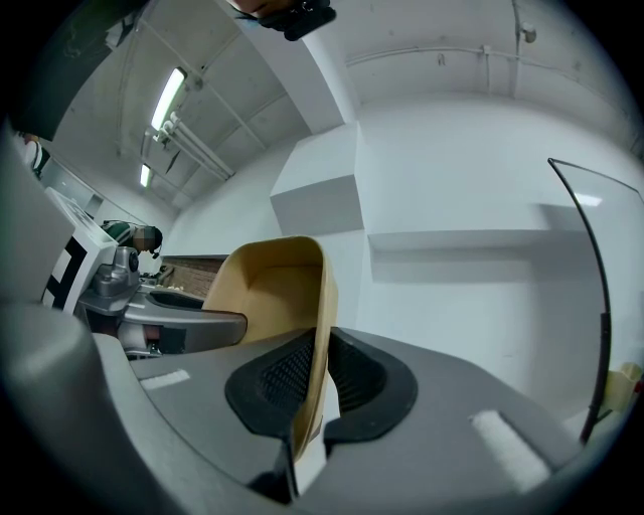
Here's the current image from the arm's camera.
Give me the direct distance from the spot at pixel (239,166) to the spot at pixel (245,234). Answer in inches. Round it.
Approximately 72 in.
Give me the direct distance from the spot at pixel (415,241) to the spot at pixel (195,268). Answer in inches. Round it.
Approximately 91 in.
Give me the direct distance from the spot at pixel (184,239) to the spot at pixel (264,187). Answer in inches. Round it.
Approximately 79 in.
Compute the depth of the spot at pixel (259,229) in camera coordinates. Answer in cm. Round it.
The depth is 99 cm.
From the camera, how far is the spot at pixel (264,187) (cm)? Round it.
Around 125 cm.
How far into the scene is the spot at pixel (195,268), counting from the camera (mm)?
1624 mm or so.
